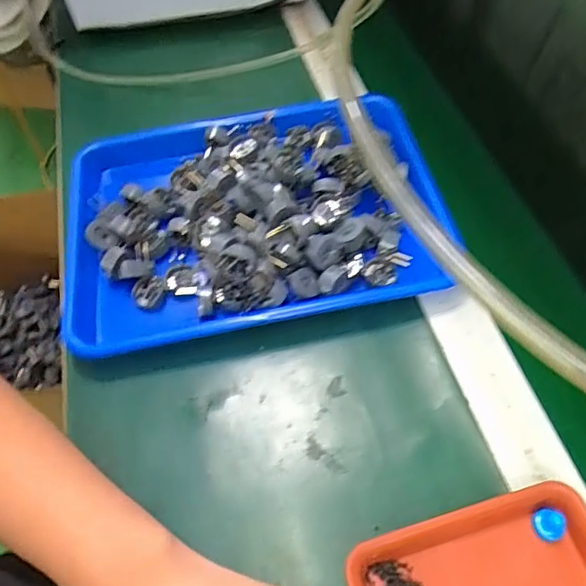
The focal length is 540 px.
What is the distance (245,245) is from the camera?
1.389ft

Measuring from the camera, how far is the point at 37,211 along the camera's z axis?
97.8 centimetres

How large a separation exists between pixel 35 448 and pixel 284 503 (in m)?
0.167

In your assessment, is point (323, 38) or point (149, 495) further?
point (323, 38)

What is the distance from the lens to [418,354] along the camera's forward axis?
42.5 cm

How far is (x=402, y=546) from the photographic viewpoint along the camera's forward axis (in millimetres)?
339

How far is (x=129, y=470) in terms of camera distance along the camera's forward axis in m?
0.392

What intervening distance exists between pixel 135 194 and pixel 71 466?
26.3cm

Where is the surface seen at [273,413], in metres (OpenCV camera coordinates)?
(-0.014, 0.090, 0.405)

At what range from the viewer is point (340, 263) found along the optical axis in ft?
1.466

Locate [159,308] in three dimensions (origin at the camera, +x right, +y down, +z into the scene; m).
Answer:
(-0.113, 0.013, 0.456)

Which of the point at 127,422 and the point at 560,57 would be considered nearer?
the point at 127,422

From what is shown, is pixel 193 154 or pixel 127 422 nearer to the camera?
pixel 127 422

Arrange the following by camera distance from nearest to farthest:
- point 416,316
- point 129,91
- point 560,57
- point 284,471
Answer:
point 284,471, point 416,316, point 129,91, point 560,57

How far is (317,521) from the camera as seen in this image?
36.7 cm

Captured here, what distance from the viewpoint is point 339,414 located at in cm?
40.6

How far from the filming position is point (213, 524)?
1.216 ft

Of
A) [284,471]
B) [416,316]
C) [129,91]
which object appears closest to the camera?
[284,471]

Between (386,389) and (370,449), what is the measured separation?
4.7 centimetres

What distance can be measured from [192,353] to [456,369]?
0.700 ft

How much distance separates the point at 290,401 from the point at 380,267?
0.139 metres

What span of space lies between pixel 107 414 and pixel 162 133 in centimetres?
28.8

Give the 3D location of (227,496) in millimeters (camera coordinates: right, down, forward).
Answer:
(-45, 142, 377)
